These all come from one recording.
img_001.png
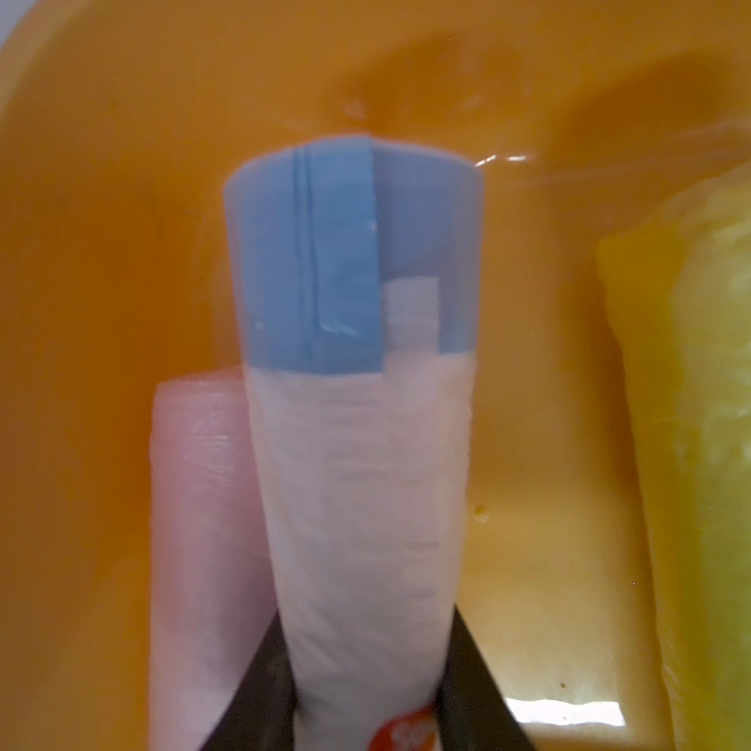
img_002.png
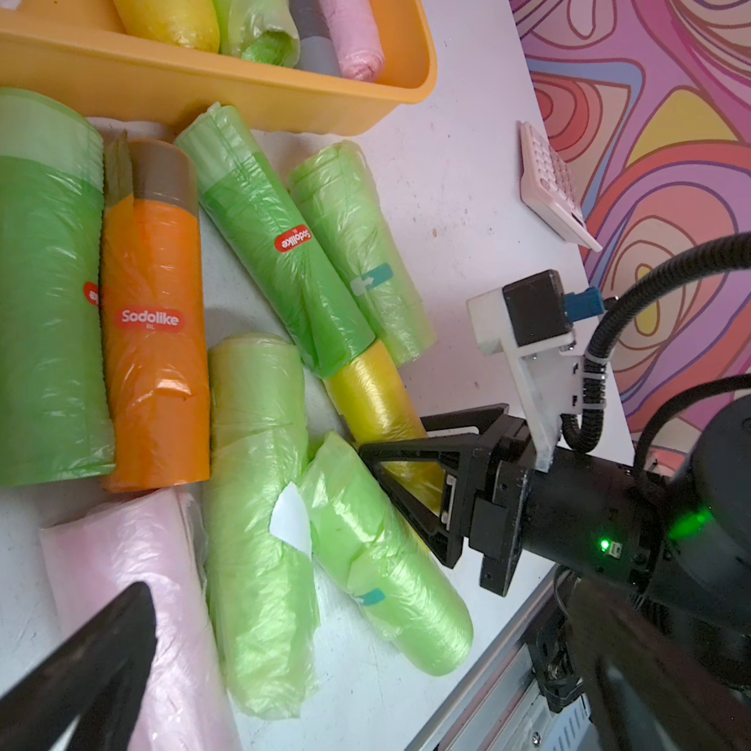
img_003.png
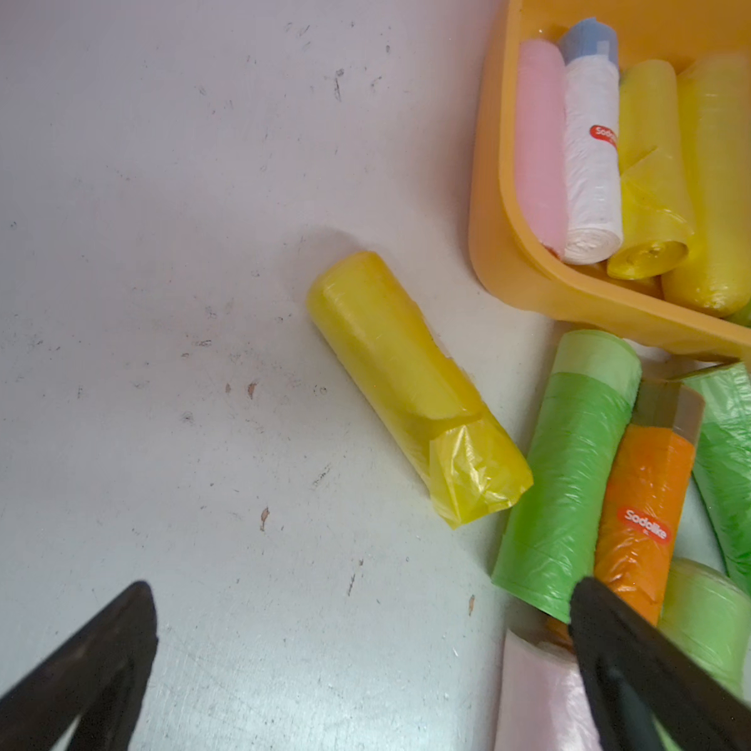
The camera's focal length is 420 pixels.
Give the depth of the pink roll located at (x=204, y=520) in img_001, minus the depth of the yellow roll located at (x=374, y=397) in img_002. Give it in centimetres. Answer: -15.6 centimeters
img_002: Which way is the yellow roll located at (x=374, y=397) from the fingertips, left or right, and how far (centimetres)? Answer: right by 1.0 centimeters
